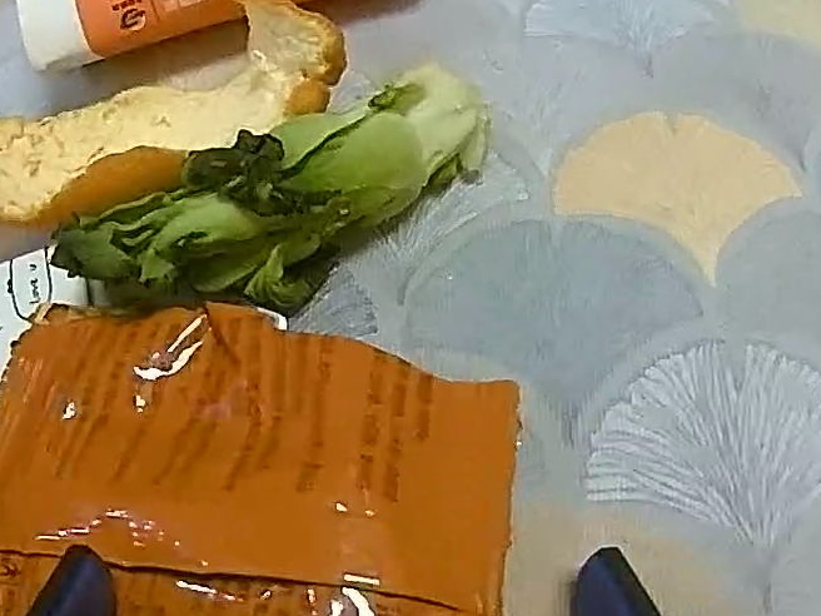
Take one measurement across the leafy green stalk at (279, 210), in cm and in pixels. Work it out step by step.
Actual size ≈ 3.7 cm
Edges: (247, 131), (314, 294)
Apparent size = √((314 − 247)² + (294 − 131)²) = 176 px
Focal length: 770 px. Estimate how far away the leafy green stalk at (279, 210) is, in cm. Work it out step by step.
Distance from the camera = focal length × actual size / apparent size = 770 × 3.7 / 176 = 16.2 cm
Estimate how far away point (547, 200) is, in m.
0.165
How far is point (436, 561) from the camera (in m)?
0.112
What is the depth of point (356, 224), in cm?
16.1
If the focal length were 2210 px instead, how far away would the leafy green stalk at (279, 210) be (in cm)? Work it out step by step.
Distance from the camera = focal length × actual size / apparent size = 2210 × 3.7 / 176 = 46.5 cm
